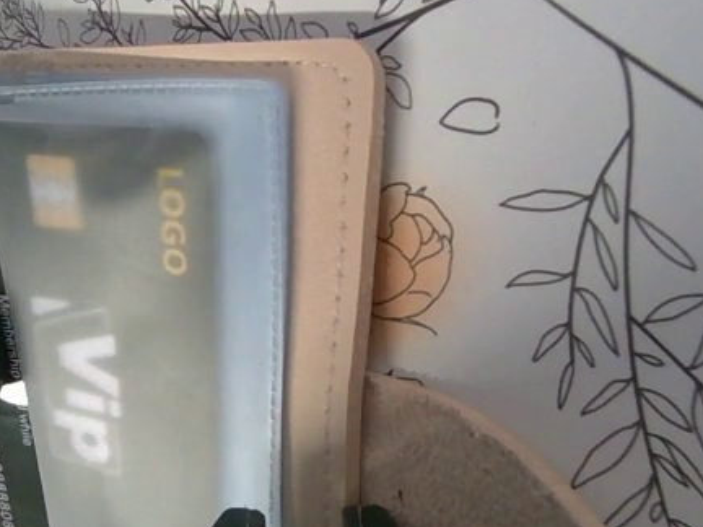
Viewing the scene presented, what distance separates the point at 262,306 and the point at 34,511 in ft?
0.25

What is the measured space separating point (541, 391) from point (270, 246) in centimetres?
3.7

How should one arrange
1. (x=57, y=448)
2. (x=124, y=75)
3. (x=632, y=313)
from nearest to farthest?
1. (x=632, y=313)
2. (x=124, y=75)
3. (x=57, y=448)

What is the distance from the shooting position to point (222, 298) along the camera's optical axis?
9.5cm

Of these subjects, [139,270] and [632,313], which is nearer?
[632,313]

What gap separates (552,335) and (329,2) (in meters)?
0.05

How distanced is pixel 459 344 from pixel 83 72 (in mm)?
71

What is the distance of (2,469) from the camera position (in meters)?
0.13

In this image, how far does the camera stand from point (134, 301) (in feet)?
0.34

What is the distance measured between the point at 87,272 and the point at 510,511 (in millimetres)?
72

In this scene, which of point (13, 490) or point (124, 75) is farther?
point (13, 490)

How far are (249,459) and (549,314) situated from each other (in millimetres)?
47

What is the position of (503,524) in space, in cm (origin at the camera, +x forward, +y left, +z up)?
(8.1, -1.8, -3.0)

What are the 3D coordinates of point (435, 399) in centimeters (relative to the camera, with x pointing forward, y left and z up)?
(8.5, -1.0, -1.6)

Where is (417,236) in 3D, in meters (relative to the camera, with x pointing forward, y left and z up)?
(0.084, -0.008, 0.003)

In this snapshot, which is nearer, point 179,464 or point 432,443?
point 432,443

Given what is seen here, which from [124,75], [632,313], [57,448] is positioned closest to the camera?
[632,313]

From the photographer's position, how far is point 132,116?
99mm

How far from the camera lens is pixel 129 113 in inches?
3.91

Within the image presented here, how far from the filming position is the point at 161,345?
0.10 metres

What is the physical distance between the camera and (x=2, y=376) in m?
0.12

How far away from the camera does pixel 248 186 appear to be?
9.0cm

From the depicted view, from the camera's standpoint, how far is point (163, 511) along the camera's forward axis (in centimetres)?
11.0
